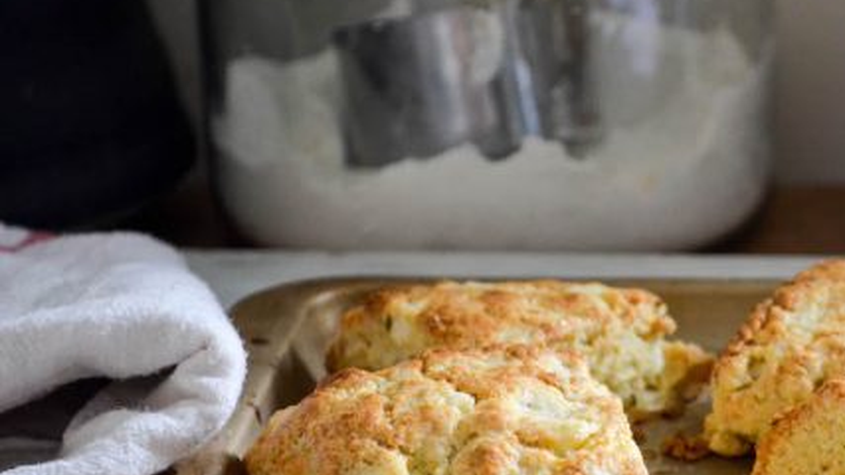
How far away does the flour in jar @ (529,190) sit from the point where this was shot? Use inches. The flour in jar @ (529,190) sits 32.0 in from the camera.
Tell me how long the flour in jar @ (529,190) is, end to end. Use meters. Measured along its longest side, the flour in jar @ (529,190) is about 0.165 m.
